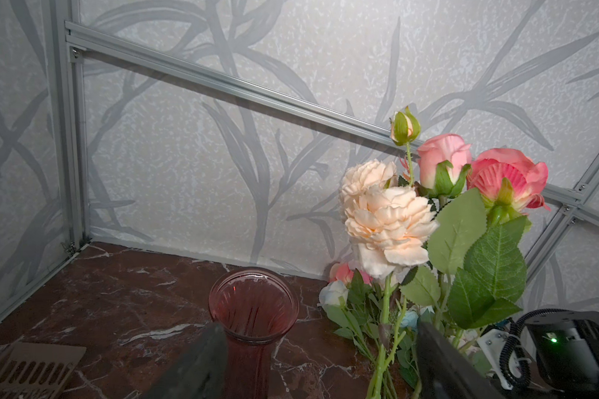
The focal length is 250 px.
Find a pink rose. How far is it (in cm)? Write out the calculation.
Position in the image: (499, 164)
Opposite edges: (506, 204), (516, 150)
Span in the image = sqrt((516 - 506)^2 + (204 - 150)^2) = 55 px
True span ≈ 5.3 cm
Depth = focal length * true span / span in the image = 250 * 5.3 / 55 = 24.1 cm
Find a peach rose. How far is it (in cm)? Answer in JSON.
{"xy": [390, 223], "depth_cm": 18.6}
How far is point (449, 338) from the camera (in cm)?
22.9
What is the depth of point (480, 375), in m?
0.066
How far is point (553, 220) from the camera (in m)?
0.725
